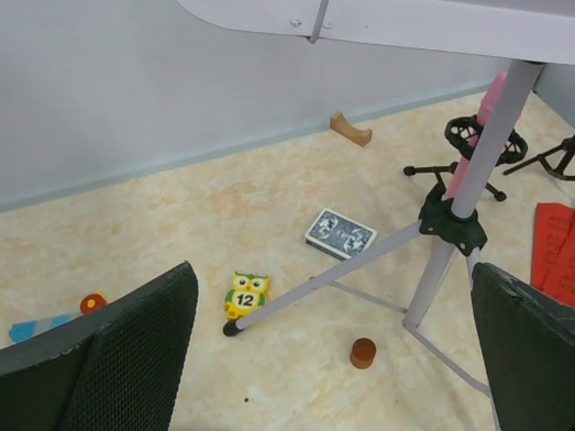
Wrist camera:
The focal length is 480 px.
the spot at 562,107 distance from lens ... 0.959 m.
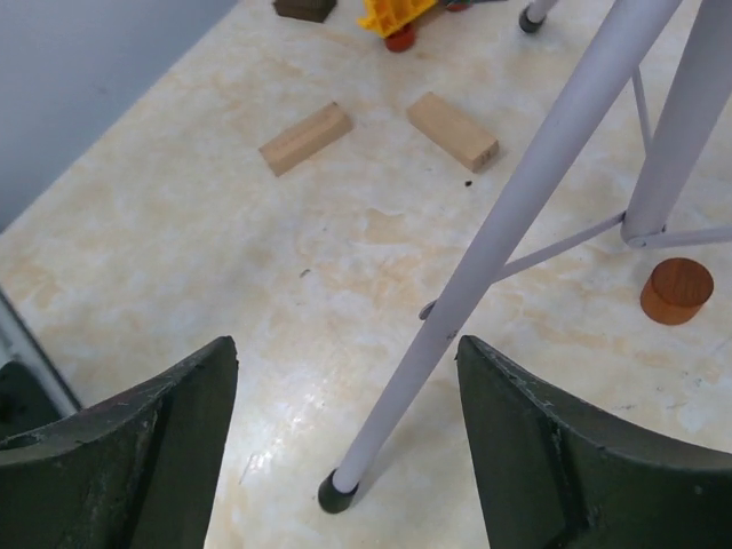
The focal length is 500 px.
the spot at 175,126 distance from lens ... 0.471 m.
